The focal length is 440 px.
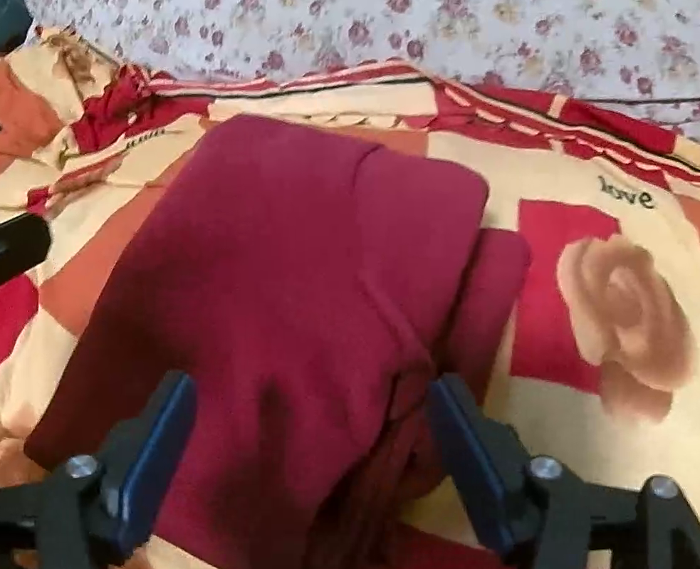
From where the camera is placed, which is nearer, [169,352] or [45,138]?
[169,352]

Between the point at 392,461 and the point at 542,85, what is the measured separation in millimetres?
411

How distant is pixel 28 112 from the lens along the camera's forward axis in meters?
0.445

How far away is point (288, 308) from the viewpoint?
0.182 meters

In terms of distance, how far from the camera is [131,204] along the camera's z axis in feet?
1.157

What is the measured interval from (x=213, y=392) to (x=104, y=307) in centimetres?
9.3

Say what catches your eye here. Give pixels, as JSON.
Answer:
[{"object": "patchwork-print bed cover", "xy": [685, 420]}]

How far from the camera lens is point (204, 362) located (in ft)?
0.566

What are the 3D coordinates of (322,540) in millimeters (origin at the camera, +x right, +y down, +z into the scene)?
(-7, 88, 130)

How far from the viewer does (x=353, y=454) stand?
140mm

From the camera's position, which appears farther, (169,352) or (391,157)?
(391,157)

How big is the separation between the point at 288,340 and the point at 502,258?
0.128 metres

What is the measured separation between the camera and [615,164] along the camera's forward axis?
36.4 cm

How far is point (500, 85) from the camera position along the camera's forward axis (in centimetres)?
41.0

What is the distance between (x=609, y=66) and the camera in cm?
36.2

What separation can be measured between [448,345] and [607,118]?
1.112 feet

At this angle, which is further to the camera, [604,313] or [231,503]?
[604,313]

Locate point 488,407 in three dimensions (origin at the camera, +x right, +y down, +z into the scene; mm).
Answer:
(69, 61, 202)
